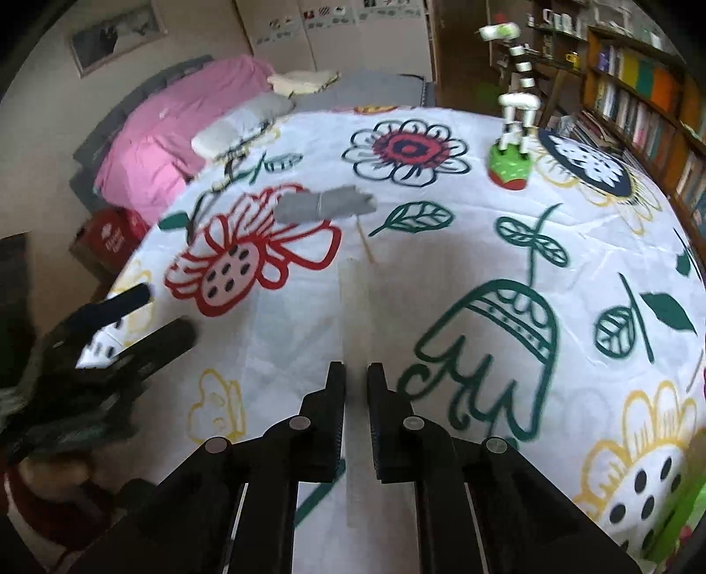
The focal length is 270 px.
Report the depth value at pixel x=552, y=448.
roughly 11.1 cm
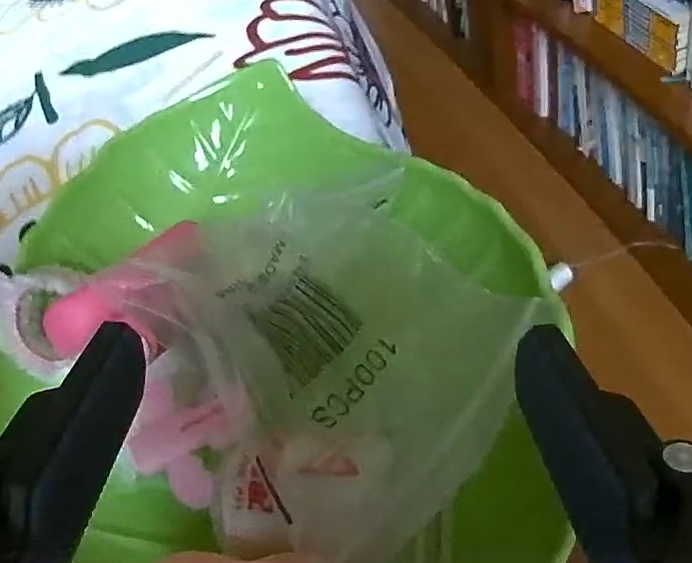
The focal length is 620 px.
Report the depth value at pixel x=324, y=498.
roughly 14.3 cm
